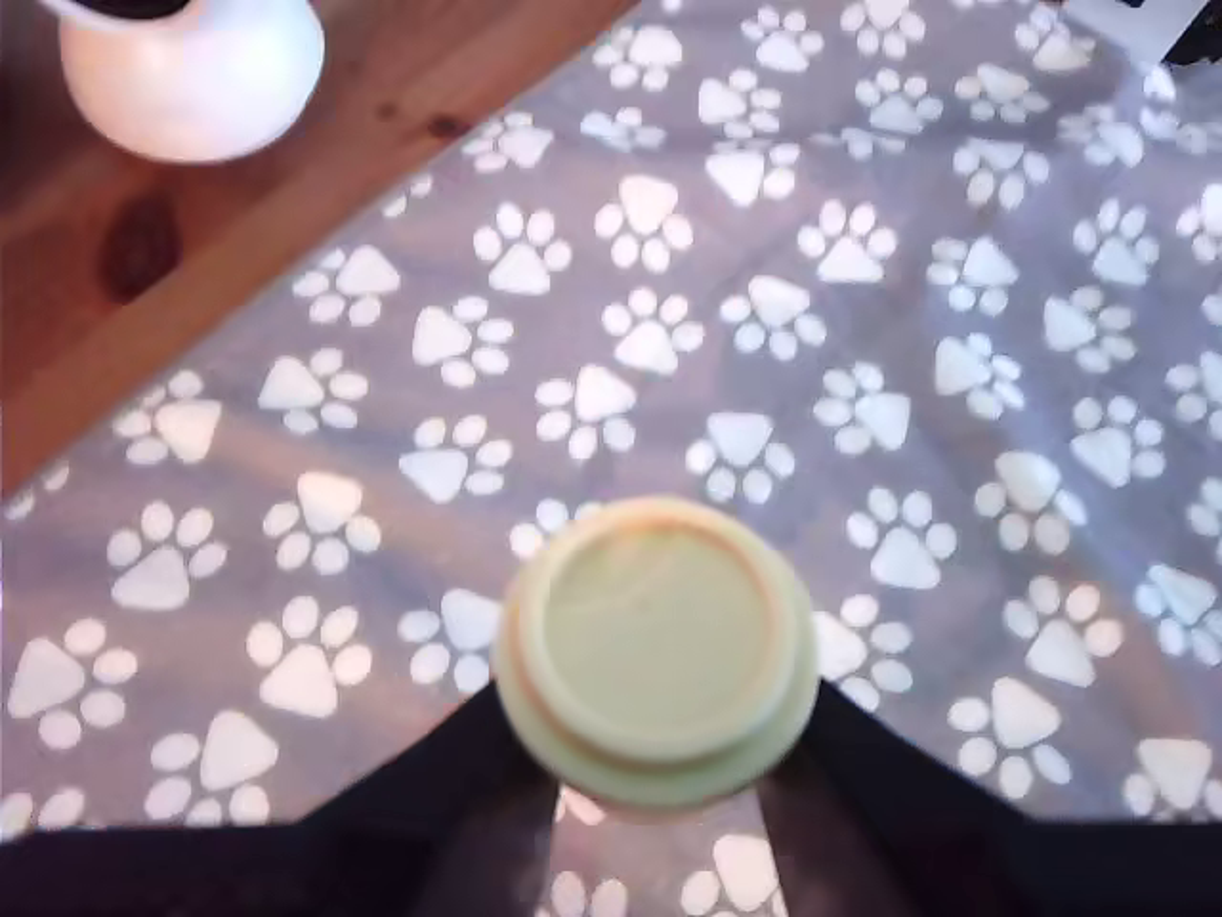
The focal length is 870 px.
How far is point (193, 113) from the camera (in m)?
0.278
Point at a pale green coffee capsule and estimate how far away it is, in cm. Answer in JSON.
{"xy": [655, 648], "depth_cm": 8.4}
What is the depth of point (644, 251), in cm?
29.5
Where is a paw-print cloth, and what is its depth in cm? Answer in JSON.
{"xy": [900, 289], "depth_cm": 29.8}
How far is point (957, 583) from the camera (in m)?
0.262
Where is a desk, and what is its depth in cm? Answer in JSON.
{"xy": [115, 289], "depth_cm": 27.6}
